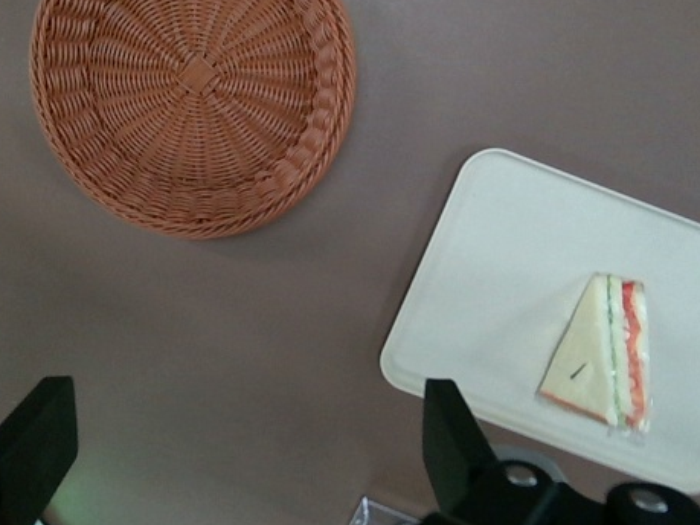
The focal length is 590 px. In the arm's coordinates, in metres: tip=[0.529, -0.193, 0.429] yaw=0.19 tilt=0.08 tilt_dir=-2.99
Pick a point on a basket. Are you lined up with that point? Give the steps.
Basket: pixel (194, 51)
Going straight down, the gripper lands at: (316, 186)
Gap right in the image ≈ -0.114 m
Gap up in the image ≈ 0.123 m
Image right, in the arm's axes = (cos(yaw), sin(yaw)) = (cos(0.19), sin(0.19)) = (0.982, 0.189)
Image up, in the arm's axes = (-sin(yaw), cos(yaw)) = (-0.189, 0.982)
Move = gap right × image right + gap up × image up = -0.114 × (0.982, 0.189) + 0.123 × (-0.189, 0.982) = (-0.135, 0.099) m
New position = tip + move = (0.529, -0.193) + (-0.135, 0.099) = (0.394, -0.094) m
Distance to move = √((-0.135)² + 0.099²) = 0.167 m
Lined up (within 0.02 m)? 0.167 ≥ 0.02, so no
